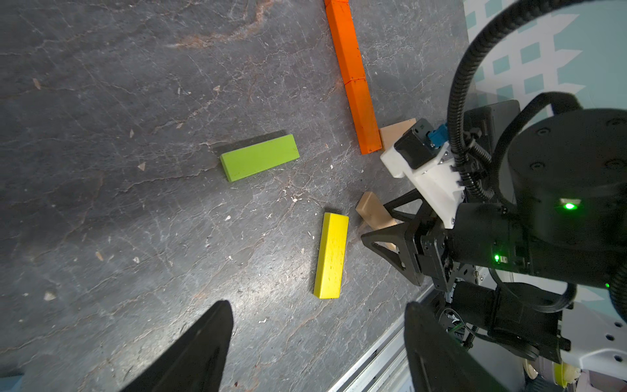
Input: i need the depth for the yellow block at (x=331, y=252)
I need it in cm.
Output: It's about 25.1 cm away.
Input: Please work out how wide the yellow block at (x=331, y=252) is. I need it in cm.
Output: 3.1 cm or so.
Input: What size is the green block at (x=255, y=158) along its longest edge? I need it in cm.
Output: 7.5 cm or so.
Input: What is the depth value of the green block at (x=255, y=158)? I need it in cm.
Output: Around 20.8 cm.
